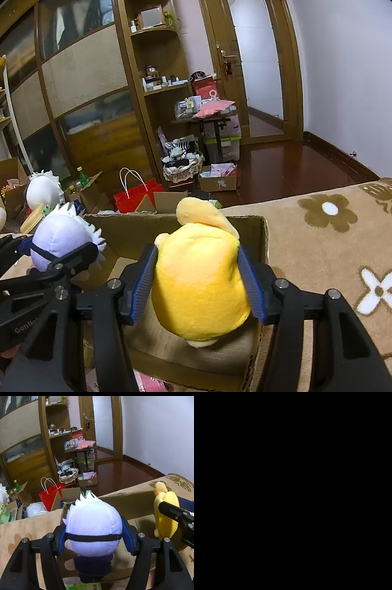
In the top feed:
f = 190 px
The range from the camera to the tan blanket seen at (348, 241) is 21.4 centimetres.
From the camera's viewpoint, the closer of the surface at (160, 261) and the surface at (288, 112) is the surface at (160, 261).
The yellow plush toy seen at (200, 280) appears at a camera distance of 9.6 centimetres.
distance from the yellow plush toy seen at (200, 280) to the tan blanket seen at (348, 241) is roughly 26.7 centimetres
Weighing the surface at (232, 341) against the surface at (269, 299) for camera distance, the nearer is the surface at (269, 299).
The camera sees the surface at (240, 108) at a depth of 162.4 centimetres.
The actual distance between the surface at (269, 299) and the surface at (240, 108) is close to 184.1 centimetres.
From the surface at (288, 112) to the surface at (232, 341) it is 204.0 centimetres.
